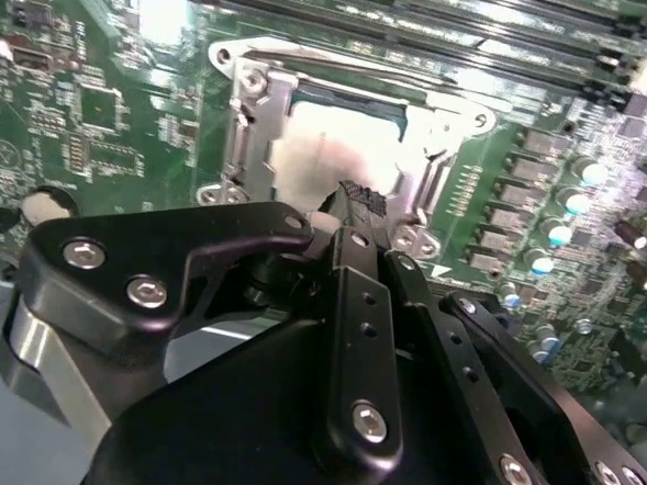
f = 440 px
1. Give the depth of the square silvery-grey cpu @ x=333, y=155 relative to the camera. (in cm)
The square silvery-grey cpu @ x=333, y=155 sits about 15.9 cm away.
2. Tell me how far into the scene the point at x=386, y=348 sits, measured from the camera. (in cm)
It's about 8.0 cm away.
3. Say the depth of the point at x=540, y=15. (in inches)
Depth: 5.4 in.
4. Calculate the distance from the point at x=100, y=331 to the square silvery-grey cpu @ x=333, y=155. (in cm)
It's about 11.0 cm.
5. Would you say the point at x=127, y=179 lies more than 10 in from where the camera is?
nope
